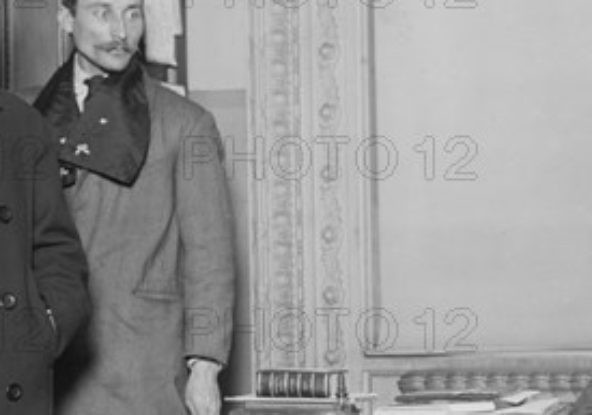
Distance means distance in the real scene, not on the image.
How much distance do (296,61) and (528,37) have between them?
762 millimetres

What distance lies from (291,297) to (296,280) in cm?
6

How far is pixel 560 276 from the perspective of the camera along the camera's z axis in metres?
5.85

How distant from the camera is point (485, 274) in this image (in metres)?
5.94

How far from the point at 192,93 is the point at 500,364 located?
4.46ft

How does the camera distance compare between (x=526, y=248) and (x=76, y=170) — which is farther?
(x=526, y=248)

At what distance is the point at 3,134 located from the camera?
4193mm

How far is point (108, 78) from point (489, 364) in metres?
1.66

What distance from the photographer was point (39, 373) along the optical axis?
13.4 ft

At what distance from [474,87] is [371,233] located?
1.91ft

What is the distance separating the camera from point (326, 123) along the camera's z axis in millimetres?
6017

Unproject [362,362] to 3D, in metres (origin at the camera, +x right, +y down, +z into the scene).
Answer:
(0.22, 0.51, 6.00)

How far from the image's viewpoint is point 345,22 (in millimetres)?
6011

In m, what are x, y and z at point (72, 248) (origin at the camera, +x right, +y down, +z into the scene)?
(-0.52, 0.09, 4.30)

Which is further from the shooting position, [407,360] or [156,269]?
[407,360]

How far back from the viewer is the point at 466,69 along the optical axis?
597 cm

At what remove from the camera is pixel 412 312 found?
6007mm

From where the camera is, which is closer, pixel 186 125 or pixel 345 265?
pixel 186 125

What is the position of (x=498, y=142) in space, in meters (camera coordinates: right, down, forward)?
(0.65, -0.21, 5.94)

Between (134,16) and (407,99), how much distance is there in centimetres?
133

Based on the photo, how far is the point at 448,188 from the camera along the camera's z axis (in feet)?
19.6
